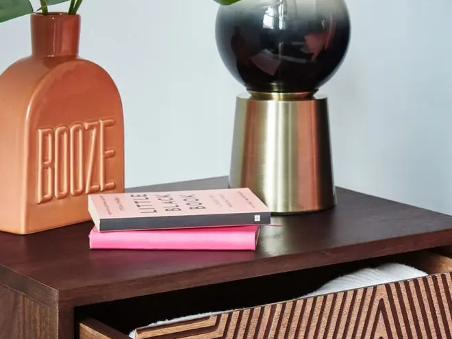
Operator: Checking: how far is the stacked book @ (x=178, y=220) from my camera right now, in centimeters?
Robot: about 168.5 centimeters
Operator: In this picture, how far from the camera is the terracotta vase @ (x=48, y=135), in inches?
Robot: about 67.3 inches
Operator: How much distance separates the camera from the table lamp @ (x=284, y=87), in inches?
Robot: about 74.2 inches
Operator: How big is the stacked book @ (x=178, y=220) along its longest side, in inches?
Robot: about 6.4 inches
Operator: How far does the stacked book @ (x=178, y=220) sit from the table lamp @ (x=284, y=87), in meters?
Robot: about 0.271 meters
